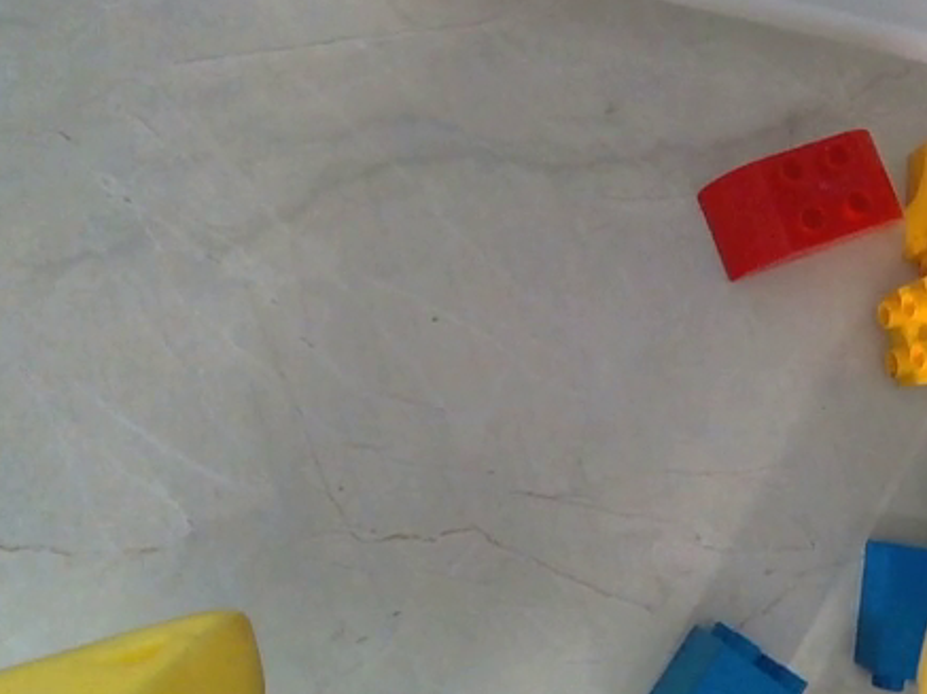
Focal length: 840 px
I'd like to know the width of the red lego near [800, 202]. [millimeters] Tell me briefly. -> About 32 mm.
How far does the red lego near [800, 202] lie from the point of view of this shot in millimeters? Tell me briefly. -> Around 259 mm.
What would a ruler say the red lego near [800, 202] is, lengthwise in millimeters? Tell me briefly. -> It measures roughly 58 mm.
